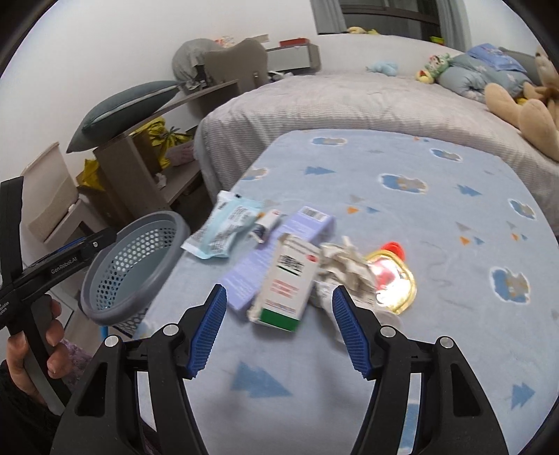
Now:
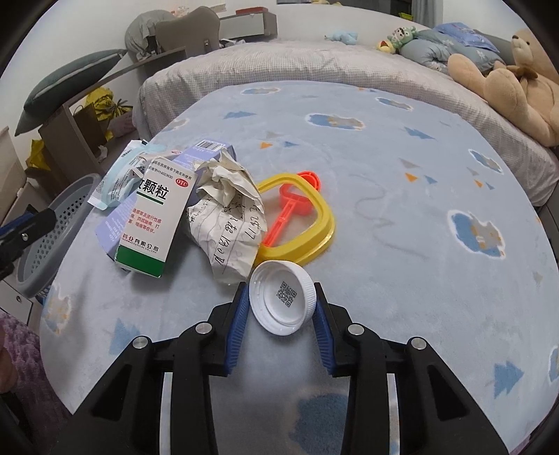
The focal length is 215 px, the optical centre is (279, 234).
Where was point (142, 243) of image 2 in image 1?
[283, 307]
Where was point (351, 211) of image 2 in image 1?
[424, 275]
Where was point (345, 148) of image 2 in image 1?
[415, 215]
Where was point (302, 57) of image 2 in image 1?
[361, 104]
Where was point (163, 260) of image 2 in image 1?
[298, 319]
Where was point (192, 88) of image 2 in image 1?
[258, 129]
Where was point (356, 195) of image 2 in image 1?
[427, 261]
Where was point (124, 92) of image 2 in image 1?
[176, 120]
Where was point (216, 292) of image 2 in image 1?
[334, 340]
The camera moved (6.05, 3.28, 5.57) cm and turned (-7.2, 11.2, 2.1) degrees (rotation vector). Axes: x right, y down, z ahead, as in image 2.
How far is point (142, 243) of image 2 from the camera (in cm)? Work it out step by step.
Same point in image 1: (283, 307)
Lens distortion: too large to triangulate
Depth ≈ 12.1 cm
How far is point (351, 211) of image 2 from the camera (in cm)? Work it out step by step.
Same point in image 1: (424, 275)
Lens distortion: too large to triangulate
Depth ≈ 17.5 cm
